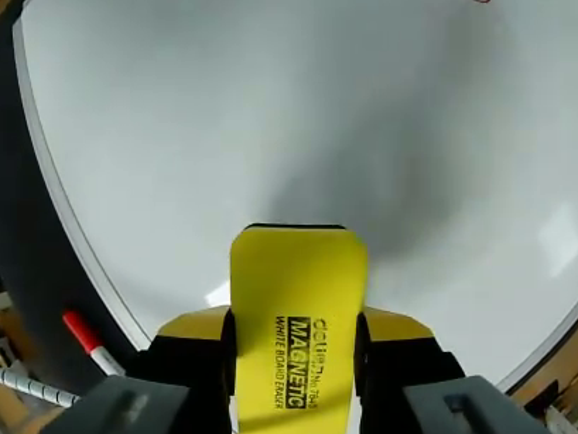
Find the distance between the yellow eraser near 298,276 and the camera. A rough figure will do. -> I'd estimate 99 millimeters.
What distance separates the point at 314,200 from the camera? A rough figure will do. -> It's 161 millimeters away.
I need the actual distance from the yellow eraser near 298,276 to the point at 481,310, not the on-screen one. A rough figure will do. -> It comes to 142 millimeters.
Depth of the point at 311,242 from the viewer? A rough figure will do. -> Close to 99 millimeters.
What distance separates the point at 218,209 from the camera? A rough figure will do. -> About 166 millimeters from the camera.
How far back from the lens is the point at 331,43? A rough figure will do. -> Depth: 152 millimeters.
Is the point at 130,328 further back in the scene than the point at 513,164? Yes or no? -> yes
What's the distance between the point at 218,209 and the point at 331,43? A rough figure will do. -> Roughly 118 millimeters.
